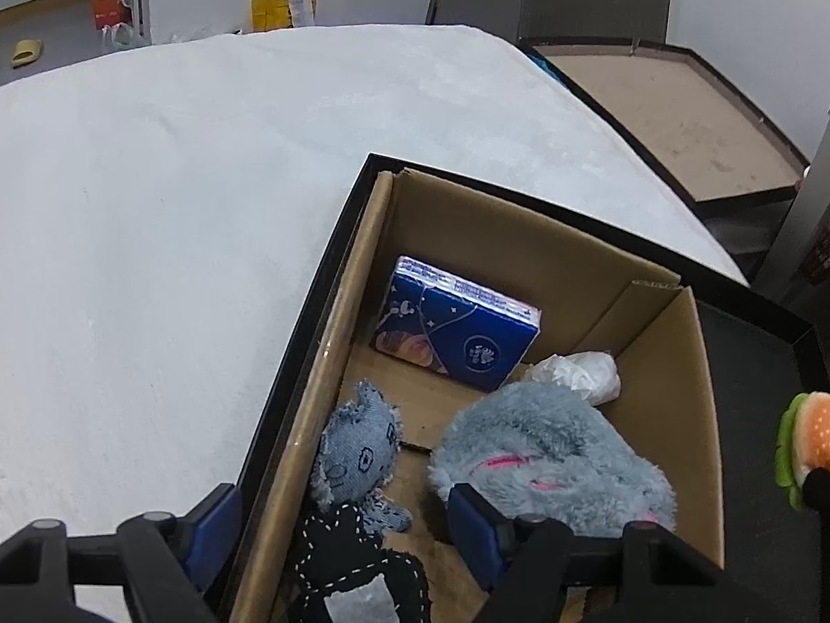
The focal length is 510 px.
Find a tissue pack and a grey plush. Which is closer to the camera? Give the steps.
Tissue pack: at (441, 322), depth ≈ 22.5 cm
Grey plush: at (531, 448), depth ≈ 18.1 cm
Compare the depths: 18.1 < 22.5
Answer: grey plush
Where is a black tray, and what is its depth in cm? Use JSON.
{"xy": [774, 362], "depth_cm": 30.7}
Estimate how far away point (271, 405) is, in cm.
21.4
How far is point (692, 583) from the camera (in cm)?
6.9
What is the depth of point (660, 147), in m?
0.487
